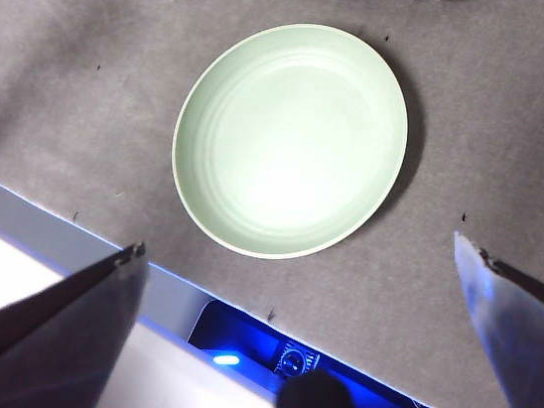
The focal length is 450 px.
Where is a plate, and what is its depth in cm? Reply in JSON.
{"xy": [291, 135], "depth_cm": 37.9}
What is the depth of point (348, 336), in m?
0.326
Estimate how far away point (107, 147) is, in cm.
43.4
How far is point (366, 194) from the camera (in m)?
0.342
